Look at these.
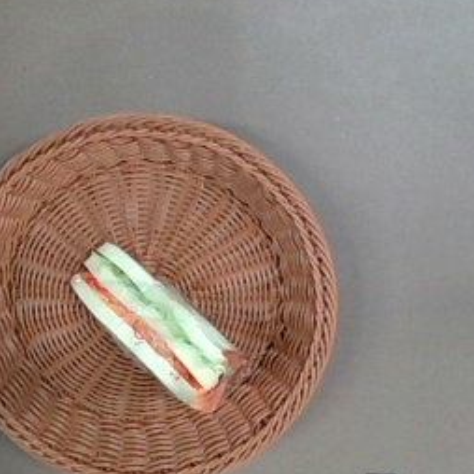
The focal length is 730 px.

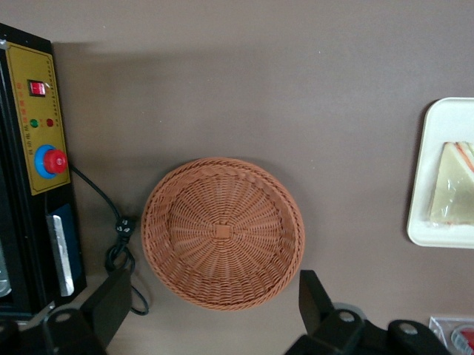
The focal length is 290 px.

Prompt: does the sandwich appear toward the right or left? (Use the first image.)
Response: Left.

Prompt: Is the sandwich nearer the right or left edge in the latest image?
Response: Right.

